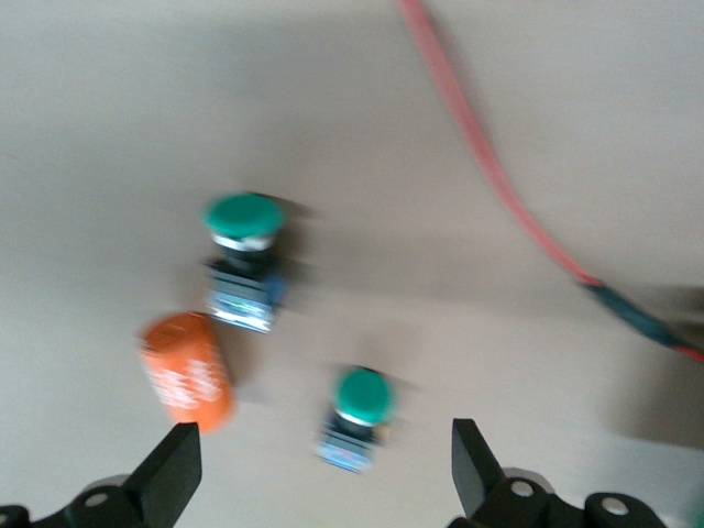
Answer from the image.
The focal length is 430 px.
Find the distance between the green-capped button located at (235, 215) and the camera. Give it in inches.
Roughly 8.9 inches from the viewpoint.
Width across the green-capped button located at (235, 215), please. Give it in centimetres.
About 4.1 centimetres, judging by the image.
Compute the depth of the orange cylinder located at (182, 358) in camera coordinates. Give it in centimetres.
The depth is 27.9 centimetres.
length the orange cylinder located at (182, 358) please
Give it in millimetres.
88 millimetres or so.
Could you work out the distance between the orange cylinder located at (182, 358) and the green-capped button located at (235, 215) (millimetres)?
They're about 114 millimetres apart.
